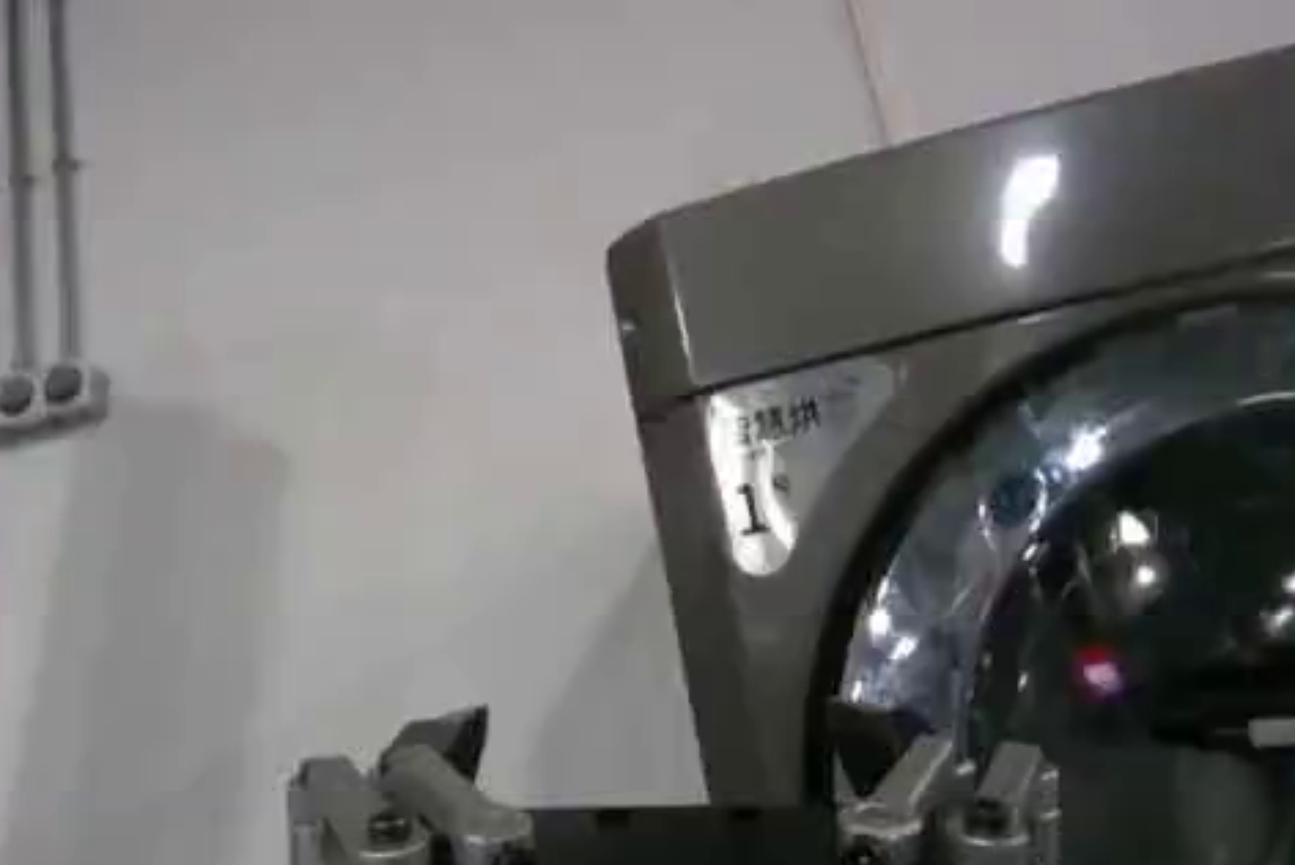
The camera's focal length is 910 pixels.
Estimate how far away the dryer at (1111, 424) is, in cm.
56.1
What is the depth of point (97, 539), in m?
1.519
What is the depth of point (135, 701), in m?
1.460
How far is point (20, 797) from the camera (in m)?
1.474
